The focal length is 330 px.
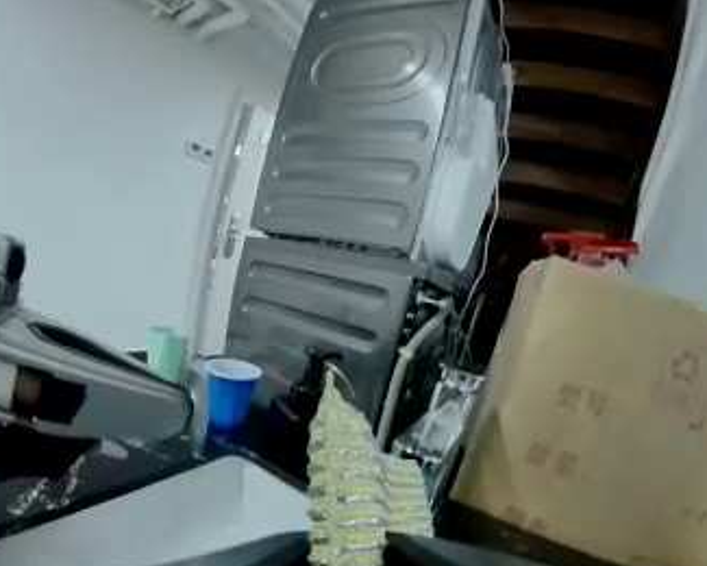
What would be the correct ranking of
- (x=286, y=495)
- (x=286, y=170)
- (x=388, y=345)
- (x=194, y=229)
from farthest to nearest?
(x=194, y=229) → (x=286, y=170) → (x=388, y=345) → (x=286, y=495)

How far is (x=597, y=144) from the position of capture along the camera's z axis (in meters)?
1.425

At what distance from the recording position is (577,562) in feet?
0.748

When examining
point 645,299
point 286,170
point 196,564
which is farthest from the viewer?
point 286,170

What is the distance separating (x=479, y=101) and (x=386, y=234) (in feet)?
1.391

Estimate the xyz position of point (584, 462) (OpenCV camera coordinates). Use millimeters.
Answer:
(245, 175, 264)

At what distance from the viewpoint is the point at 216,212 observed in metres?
2.378

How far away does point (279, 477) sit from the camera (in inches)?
12.77

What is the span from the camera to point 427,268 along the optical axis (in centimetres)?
64.5

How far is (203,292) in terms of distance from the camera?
237.3 cm

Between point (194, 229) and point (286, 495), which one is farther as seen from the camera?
point (194, 229)

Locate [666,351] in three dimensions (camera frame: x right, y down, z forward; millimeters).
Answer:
(302, 47, 240)

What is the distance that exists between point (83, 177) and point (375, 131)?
1.797m

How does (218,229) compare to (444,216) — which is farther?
(218,229)

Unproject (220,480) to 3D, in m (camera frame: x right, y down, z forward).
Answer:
(-0.161, 0.224, 0.325)

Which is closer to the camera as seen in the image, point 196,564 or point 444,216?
point 196,564

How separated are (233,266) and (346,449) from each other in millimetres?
2647

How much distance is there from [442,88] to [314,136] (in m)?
0.314

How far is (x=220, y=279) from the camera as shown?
248.0 cm

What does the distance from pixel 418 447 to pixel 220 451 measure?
243mm

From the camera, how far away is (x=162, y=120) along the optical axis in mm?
1932

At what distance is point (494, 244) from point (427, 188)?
175.8 cm

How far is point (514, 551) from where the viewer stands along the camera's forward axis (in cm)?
24.3
